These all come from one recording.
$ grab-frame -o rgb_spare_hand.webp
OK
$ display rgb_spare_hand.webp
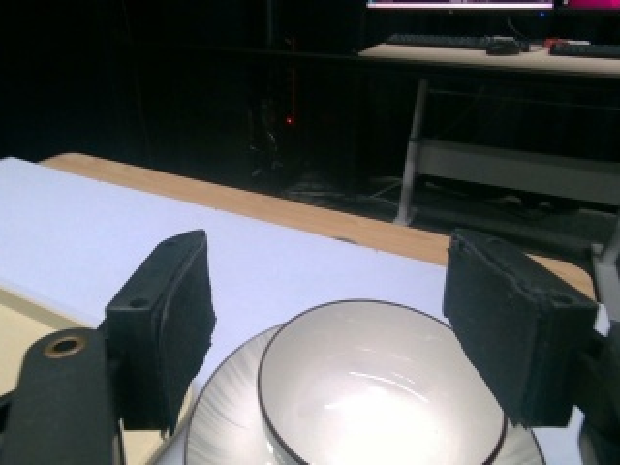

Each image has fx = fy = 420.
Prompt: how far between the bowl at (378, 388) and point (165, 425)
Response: approx. 0.7 feet

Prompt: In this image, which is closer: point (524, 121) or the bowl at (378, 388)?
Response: the bowl at (378, 388)

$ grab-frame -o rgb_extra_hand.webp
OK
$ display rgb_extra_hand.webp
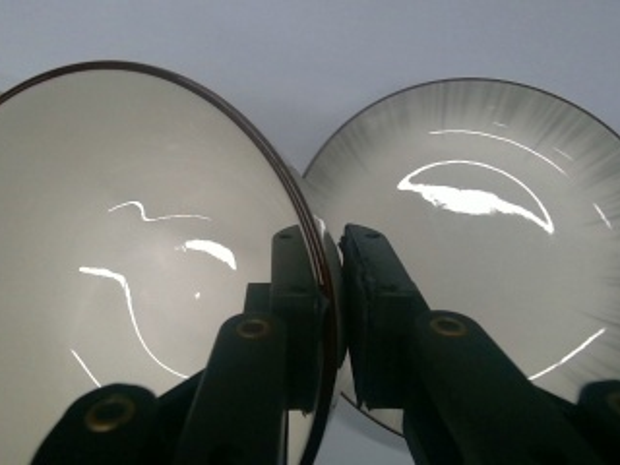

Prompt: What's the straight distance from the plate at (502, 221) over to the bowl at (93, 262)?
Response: approx. 0.6 feet

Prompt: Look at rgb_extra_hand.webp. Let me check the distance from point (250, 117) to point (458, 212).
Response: approx. 0.4 feet

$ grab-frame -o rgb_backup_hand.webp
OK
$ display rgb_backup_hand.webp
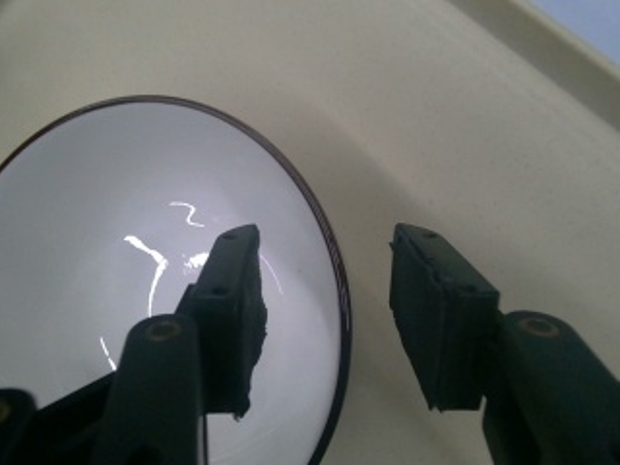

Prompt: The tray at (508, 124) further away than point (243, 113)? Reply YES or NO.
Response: NO

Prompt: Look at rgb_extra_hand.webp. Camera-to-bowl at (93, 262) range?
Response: approx. 0.5 feet

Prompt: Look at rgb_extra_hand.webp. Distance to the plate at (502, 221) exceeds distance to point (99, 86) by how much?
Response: approx. 0.4 feet

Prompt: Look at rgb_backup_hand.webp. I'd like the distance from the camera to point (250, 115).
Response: approx. 0.6 feet

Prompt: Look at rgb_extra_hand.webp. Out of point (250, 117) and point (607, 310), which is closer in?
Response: point (607, 310)

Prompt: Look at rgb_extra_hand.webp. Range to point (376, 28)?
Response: approx. 0.9 feet

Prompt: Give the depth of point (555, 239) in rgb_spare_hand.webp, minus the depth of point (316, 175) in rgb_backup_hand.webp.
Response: 5.5 feet

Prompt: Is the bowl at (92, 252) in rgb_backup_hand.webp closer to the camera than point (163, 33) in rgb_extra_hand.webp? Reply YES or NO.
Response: YES

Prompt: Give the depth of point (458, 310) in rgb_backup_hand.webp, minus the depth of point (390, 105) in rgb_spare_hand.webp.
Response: -6.0 feet

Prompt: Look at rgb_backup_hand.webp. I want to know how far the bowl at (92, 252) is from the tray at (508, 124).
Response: approx. 0.5 feet

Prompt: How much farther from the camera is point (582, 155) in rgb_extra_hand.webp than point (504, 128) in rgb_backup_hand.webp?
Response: 0.2 feet

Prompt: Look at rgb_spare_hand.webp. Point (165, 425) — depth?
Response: approx. 0.2 feet

